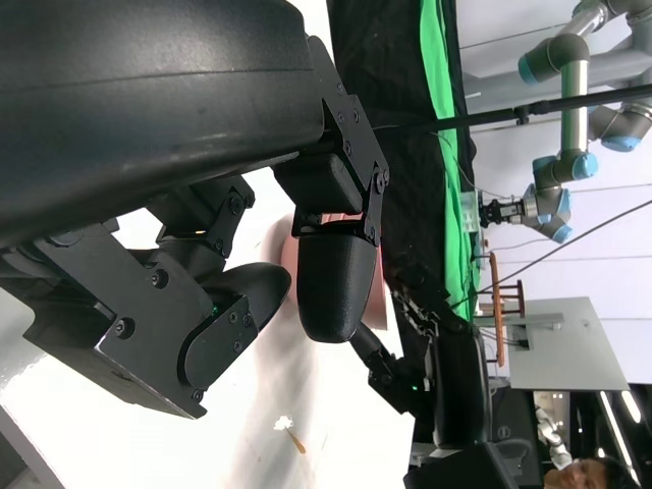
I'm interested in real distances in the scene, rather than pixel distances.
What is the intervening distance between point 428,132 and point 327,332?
0.844 metres

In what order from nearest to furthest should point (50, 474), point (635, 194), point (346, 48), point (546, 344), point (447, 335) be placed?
point (50, 474) → point (447, 335) → point (346, 48) → point (546, 344) → point (635, 194)

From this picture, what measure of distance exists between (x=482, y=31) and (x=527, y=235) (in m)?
1.013

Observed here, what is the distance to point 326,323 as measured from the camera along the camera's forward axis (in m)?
0.140

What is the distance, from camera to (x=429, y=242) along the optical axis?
1.030 metres

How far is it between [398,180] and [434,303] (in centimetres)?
71.9

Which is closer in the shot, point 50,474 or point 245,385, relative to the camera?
point 50,474

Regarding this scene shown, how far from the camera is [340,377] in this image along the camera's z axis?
1.574ft

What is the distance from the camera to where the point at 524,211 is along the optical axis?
135.4 cm

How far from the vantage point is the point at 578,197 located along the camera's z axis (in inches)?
77.14

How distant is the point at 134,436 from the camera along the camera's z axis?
0.648ft

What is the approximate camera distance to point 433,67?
0.883 metres

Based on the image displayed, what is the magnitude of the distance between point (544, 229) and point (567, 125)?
17.51 inches

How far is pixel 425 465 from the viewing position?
26.6 cm

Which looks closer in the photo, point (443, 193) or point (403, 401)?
point (403, 401)

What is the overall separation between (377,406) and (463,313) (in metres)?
0.613

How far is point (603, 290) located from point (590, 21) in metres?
1.292

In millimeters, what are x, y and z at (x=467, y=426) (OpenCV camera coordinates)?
(90, 121, 266)

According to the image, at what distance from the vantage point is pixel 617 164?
1850mm

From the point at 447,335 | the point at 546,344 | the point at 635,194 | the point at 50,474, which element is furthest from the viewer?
the point at 635,194

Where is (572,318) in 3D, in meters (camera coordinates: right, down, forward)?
(1.002, 0.309, 1.670)

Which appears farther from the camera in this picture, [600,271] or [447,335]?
[600,271]

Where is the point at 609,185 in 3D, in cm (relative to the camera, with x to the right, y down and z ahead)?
(131.7, -27.8, 189.4)
